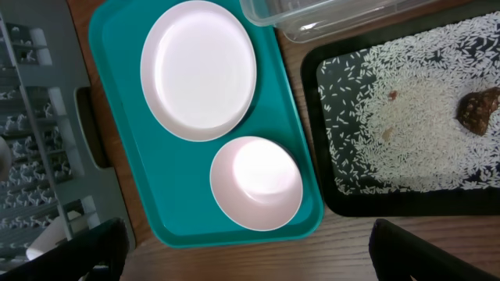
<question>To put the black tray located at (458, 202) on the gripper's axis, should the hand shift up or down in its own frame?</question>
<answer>down</answer>
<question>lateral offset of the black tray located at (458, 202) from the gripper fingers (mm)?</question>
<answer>right: 218 mm</answer>
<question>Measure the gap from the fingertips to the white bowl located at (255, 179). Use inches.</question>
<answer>10.3 in</answer>
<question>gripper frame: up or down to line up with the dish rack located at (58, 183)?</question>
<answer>down</answer>
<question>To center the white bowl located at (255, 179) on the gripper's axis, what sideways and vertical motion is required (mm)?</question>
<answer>right: 10 mm / down: 128 mm</answer>
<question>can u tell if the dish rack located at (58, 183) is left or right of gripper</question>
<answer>left</answer>
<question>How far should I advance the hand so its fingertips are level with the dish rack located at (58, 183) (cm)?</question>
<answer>25.3 cm</answer>
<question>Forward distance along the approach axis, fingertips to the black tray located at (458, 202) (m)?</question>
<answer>0.139 m</answer>
